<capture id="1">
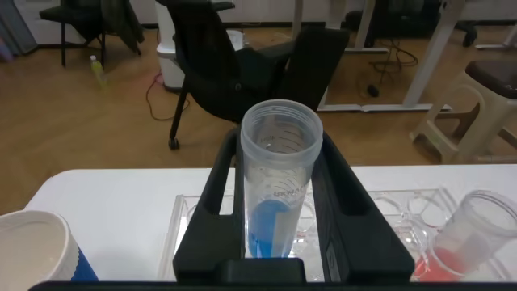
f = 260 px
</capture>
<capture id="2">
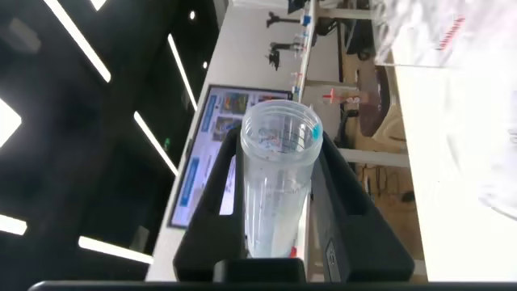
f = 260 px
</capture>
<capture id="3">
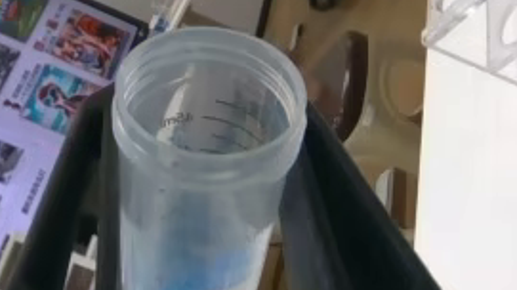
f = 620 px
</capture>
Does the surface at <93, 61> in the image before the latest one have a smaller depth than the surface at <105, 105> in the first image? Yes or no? no
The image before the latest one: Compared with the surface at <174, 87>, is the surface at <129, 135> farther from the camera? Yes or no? no
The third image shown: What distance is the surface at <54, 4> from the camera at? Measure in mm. 3215
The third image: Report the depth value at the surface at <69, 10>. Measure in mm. 3225
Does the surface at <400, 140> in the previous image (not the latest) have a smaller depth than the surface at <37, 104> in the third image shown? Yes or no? yes
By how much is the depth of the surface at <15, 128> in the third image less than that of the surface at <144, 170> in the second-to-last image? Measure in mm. 1278
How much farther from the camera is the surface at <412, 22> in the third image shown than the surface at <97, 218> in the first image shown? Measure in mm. 1964
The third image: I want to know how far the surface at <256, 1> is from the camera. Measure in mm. 4401
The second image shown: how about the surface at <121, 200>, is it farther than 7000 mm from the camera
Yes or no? no
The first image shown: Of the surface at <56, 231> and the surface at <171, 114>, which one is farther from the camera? surface at <171, 114>
